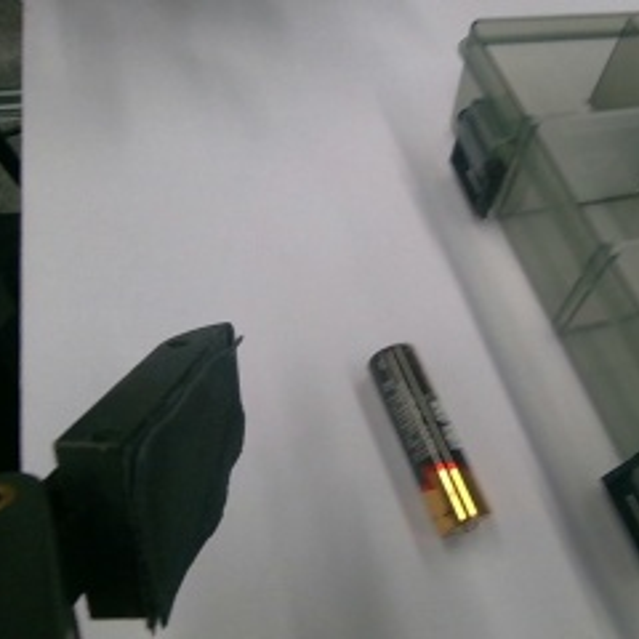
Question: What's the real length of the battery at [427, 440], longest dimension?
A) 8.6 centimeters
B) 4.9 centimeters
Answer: B) 4.9 centimeters

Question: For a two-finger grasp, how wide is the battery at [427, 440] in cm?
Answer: 1.3 centimeters

